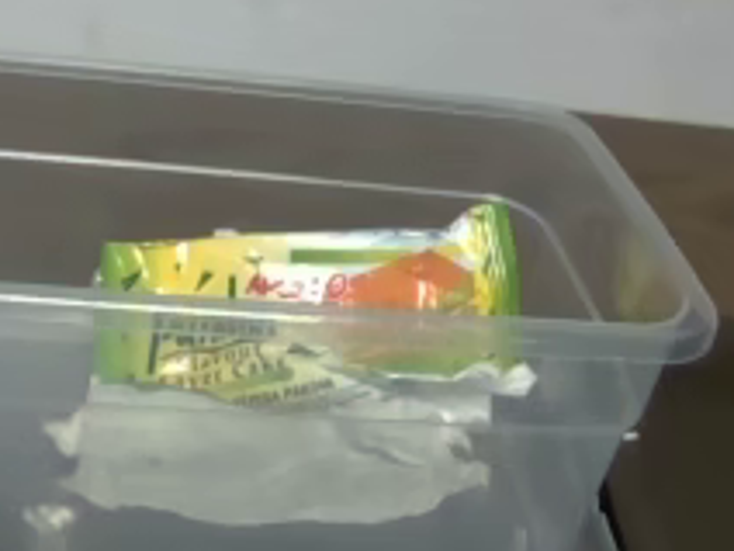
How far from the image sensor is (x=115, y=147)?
13.96 inches

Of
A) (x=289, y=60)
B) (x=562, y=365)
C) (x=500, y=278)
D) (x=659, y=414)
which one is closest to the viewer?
(x=562, y=365)

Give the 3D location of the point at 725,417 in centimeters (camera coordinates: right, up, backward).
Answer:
(12.6, -5.0, -41.8)

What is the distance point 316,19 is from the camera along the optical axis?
591mm

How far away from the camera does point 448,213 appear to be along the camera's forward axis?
1.217 feet

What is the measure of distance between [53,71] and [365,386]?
15.5 cm

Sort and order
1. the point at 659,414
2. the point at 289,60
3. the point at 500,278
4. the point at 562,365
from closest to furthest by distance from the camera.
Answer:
the point at 562,365 < the point at 500,278 < the point at 659,414 < the point at 289,60

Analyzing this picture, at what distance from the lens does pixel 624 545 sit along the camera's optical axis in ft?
1.141

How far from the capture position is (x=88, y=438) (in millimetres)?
261

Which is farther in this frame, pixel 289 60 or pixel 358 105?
pixel 289 60

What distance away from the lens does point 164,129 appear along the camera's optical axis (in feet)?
1.164

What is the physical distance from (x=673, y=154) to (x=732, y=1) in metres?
0.085

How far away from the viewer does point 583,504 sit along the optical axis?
302 mm

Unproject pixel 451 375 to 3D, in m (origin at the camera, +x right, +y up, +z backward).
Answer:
(0.019, -0.023, -0.263)

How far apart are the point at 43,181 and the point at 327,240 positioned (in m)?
0.095

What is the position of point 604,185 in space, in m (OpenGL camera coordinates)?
(0.067, 0.026, -0.331)

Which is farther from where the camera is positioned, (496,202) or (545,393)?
(496,202)

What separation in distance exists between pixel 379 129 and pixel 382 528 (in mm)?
131

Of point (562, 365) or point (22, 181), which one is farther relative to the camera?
point (22, 181)

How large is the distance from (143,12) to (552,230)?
314 millimetres

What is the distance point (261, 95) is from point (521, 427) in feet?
0.460

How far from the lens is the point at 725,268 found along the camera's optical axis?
1.690 feet

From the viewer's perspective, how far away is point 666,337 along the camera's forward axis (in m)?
0.265
